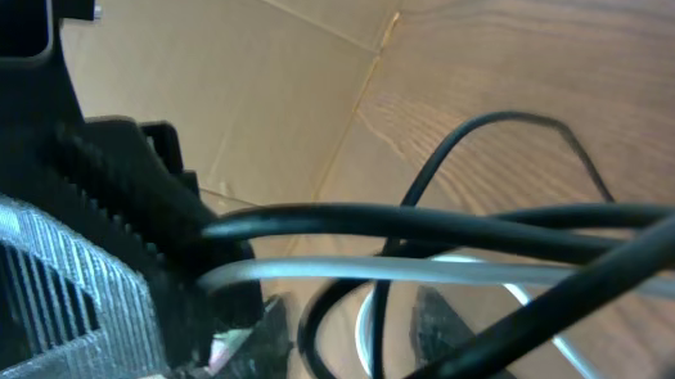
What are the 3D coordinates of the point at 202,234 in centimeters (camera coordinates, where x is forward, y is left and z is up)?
(7.5, 2.4, -0.8)

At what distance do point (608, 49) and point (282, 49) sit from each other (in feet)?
1.887

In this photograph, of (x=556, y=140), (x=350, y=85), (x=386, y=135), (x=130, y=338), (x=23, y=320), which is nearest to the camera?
(x=130, y=338)

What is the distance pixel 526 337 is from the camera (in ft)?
0.232

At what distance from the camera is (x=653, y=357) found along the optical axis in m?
0.234

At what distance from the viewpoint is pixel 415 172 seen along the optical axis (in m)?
0.541

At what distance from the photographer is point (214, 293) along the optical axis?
2.80 inches

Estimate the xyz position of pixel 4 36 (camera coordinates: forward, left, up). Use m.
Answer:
(0.109, 0.087, 0.040)

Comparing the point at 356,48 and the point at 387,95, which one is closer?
the point at 387,95

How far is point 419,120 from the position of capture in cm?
58.0

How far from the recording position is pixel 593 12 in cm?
35.0

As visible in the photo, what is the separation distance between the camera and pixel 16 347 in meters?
0.092

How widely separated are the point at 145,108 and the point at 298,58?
0.296 metres

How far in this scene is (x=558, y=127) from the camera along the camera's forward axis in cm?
34.7

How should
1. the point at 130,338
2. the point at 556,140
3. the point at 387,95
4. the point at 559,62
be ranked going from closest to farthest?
1. the point at 130,338
2. the point at 556,140
3. the point at 559,62
4. the point at 387,95

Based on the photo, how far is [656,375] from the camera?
0.230 metres

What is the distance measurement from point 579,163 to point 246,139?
0.632 meters

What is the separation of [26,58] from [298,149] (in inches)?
29.36

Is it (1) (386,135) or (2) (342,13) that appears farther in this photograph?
(2) (342,13)

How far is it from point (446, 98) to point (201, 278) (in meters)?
0.507

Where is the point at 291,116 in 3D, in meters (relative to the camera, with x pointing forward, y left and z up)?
(0.827, 0.091, 0.146)

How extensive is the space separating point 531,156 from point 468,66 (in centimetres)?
18.9

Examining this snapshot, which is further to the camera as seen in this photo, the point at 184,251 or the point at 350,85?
the point at 350,85
